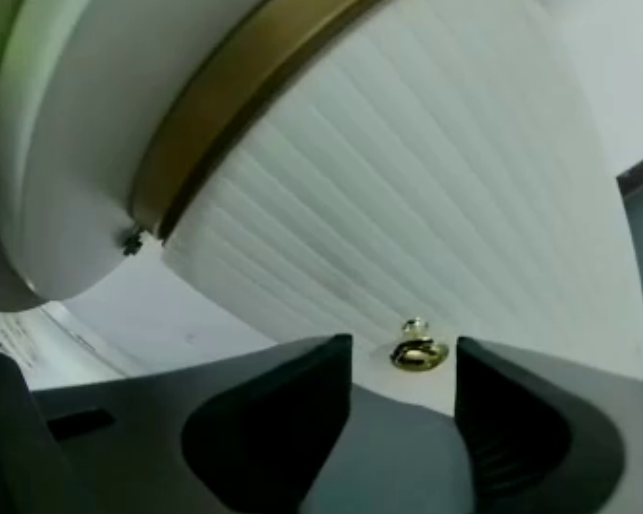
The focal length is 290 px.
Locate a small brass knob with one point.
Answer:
[419, 349]

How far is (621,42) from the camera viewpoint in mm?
251

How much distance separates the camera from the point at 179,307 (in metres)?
1.375

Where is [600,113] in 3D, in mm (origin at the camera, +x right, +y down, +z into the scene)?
(565, -284, 361)

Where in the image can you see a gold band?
[297,35]

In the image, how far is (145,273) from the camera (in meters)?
1.256

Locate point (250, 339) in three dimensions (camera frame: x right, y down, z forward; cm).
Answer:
(-34.3, 39.3, 141.1)

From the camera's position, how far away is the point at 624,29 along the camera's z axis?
0.231 m

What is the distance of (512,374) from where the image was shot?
0.211 ft

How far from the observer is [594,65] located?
30.2 centimetres

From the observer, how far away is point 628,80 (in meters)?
0.290

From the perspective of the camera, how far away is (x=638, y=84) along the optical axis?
0.285 meters
